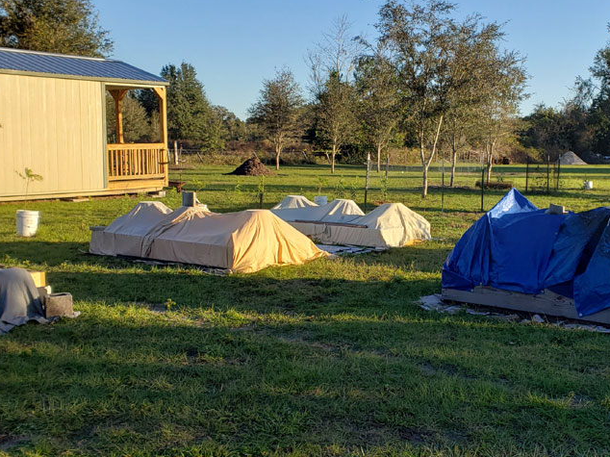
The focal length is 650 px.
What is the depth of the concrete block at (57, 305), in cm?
708.6
